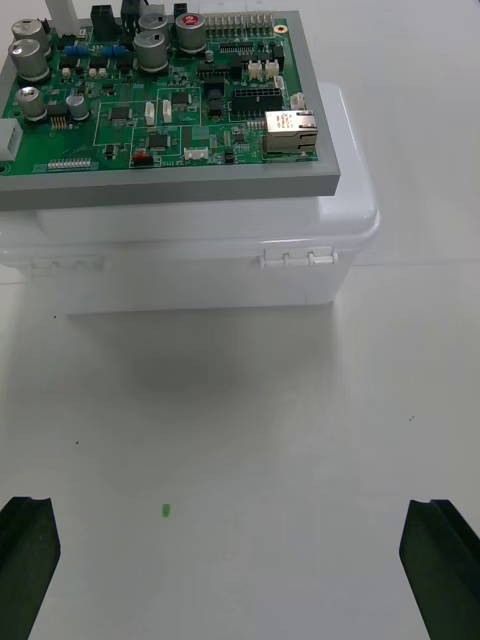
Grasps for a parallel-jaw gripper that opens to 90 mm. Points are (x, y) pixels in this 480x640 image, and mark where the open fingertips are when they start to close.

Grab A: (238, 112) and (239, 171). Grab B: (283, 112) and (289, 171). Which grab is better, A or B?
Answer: B

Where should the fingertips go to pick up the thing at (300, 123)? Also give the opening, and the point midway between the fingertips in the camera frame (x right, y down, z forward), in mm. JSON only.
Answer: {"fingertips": [[250, 152], [322, 125]], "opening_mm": 44, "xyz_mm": [27, -95, 203]}

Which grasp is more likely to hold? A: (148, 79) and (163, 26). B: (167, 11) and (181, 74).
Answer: A

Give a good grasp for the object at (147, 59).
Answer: [[109, 54], [197, 63]]

